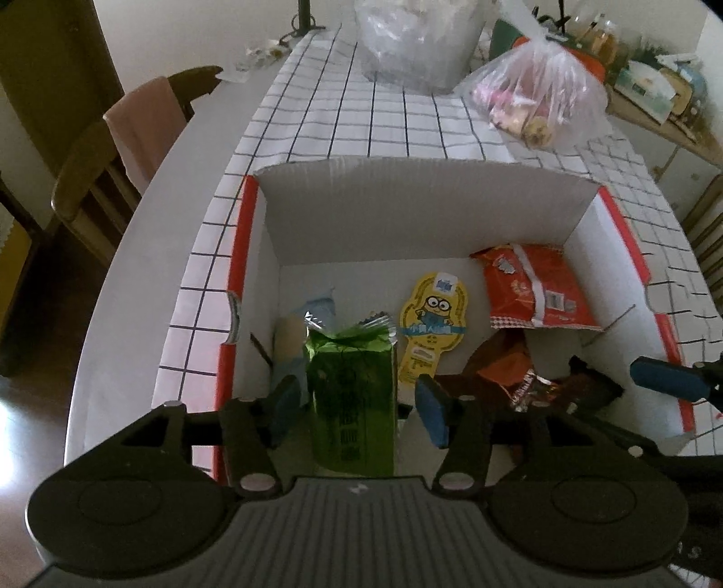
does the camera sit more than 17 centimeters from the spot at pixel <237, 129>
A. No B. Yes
B.
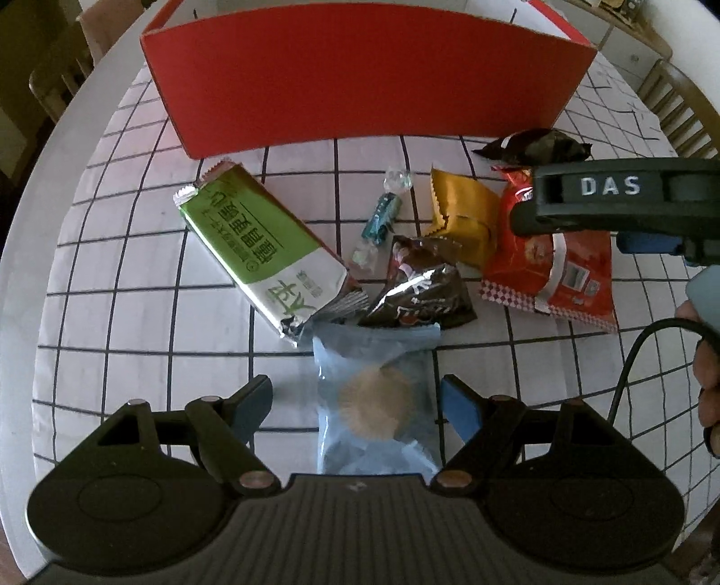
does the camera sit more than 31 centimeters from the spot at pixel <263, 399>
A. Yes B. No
B.
